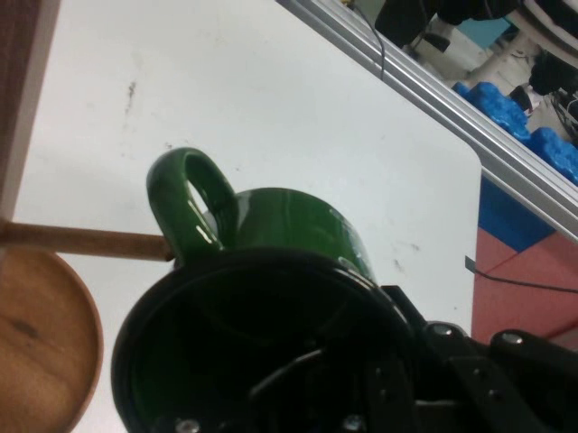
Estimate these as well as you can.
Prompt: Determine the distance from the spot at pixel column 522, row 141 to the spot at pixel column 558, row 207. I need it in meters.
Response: Around 0.128 m.

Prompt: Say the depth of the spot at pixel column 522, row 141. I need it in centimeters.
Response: About 95.3 cm.

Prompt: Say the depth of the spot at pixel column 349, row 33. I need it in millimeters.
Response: Maybe 801 mm.

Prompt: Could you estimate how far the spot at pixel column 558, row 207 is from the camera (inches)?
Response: Its depth is about 36.9 in.

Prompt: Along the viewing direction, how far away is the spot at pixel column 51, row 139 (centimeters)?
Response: The camera is 39.5 cm from the spot at pixel column 51, row 139.

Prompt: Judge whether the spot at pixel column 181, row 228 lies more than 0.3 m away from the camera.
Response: no

